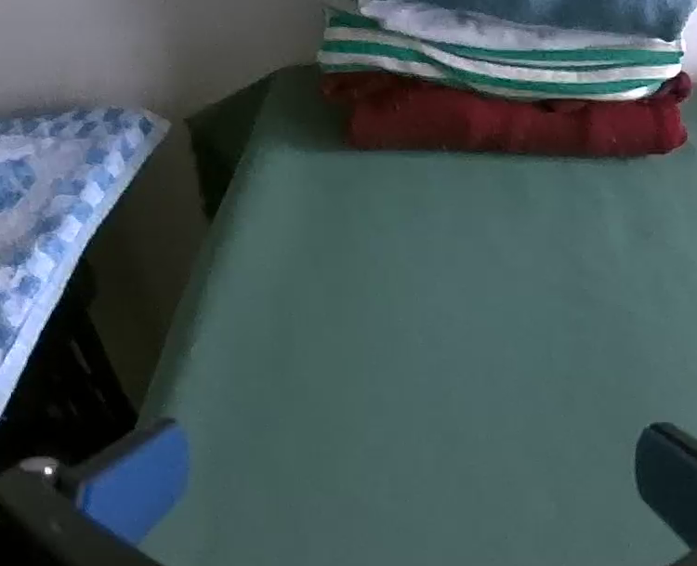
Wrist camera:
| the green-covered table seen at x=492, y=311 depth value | 407 millimeters |
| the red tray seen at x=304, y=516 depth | not in frame |
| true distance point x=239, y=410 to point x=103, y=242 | 522 millimeters |
